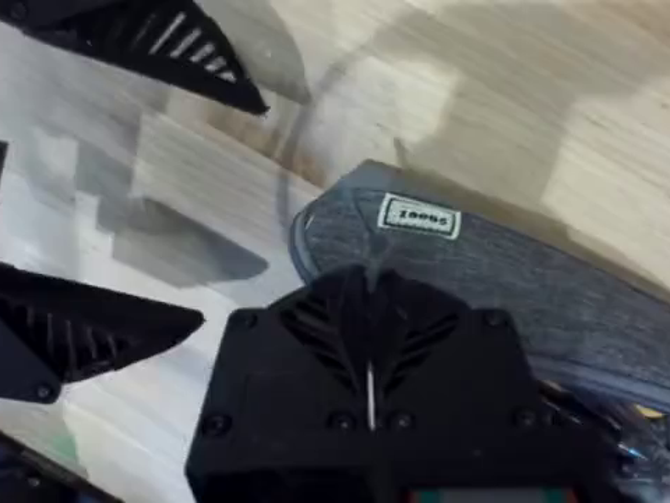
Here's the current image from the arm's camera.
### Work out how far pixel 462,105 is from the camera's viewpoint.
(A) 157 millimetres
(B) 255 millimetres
(B) 255 millimetres

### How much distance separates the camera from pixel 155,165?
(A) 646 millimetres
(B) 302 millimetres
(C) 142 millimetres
(B) 302 millimetres

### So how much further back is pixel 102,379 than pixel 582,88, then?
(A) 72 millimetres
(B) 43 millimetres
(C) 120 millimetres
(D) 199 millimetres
(C) 120 millimetres

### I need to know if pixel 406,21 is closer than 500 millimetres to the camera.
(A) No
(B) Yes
(B) Yes

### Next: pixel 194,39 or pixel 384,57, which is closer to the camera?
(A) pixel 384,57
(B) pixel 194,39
(B) pixel 194,39

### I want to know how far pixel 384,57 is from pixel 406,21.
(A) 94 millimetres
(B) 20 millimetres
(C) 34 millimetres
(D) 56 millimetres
(B) 20 millimetres

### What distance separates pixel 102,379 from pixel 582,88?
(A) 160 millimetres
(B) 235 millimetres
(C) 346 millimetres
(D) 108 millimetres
(C) 346 millimetres

